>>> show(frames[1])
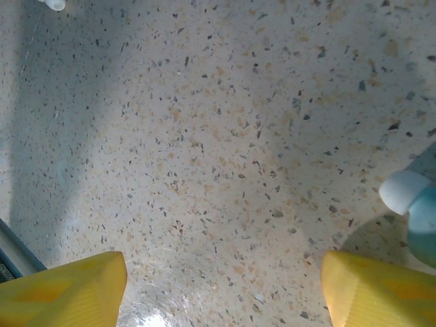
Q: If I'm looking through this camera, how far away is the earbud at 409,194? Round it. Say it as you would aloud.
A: Seven centimetres.
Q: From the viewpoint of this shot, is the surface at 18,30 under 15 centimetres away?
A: No.
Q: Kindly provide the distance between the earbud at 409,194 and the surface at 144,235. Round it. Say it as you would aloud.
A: Thirteen centimetres.
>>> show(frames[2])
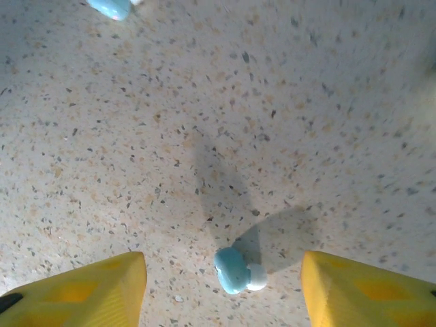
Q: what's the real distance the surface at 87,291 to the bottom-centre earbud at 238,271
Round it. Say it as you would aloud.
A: Seven centimetres.
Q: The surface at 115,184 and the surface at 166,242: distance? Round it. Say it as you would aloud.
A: Four centimetres.
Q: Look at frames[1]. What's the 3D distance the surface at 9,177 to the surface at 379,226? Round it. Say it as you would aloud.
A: Thirty-two centimetres.
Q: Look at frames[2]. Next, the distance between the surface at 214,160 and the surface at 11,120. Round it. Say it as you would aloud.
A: Twelve centimetres.
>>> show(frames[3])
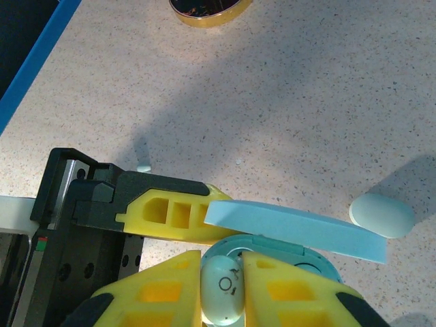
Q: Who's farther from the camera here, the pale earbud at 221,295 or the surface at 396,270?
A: The surface at 396,270.
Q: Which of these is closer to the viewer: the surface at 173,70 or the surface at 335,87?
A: The surface at 335,87.
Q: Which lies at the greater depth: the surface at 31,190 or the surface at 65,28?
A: The surface at 65,28.
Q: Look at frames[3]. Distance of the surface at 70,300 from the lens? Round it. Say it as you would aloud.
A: Eleven centimetres.
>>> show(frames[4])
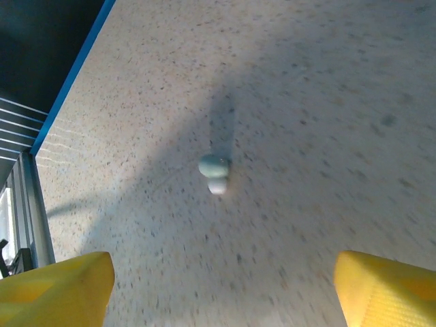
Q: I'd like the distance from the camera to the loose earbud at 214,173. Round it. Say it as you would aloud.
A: Seventeen centimetres.
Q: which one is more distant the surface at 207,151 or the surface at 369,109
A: The surface at 207,151.
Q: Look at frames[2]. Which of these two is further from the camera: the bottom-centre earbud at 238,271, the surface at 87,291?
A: The bottom-centre earbud at 238,271.
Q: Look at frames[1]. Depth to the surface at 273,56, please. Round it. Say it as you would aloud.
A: Ten centimetres.
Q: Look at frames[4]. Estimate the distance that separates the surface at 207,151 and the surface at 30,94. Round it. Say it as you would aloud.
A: Forty-two centimetres.
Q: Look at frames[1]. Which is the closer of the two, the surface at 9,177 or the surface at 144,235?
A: The surface at 144,235.
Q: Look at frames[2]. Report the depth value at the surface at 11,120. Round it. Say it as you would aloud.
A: Fifteen centimetres.
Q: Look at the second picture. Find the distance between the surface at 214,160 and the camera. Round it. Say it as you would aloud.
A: Thirteen centimetres.
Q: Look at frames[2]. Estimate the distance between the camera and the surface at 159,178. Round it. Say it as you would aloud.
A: Fourteen centimetres.
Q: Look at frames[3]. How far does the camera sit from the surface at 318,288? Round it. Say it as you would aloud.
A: Six centimetres.
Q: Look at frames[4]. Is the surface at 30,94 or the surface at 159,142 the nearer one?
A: The surface at 159,142.
